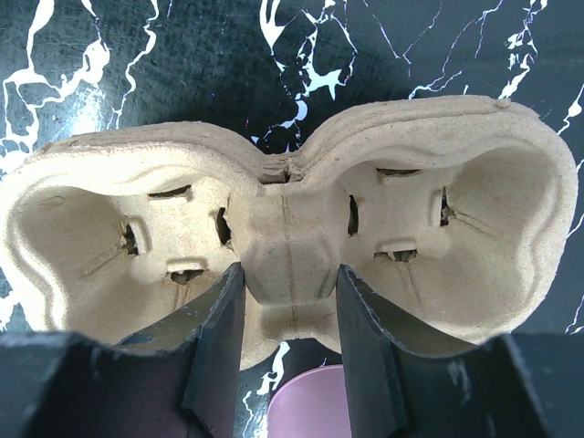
> How far off is point (x=550, y=186) from whoever took this picture?
(A) 26.7 cm
(B) 12.7 cm
(B) 12.7 cm
> Point (x=541, y=117) vs point (x=309, y=311): is the first one nearer the camera?
(A) Yes
(B) No
(B) No
> What's the depth of point (x=66, y=157) in this frame?
(A) 11.3 cm
(B) 19.9 cm
(A) 11.3 cm
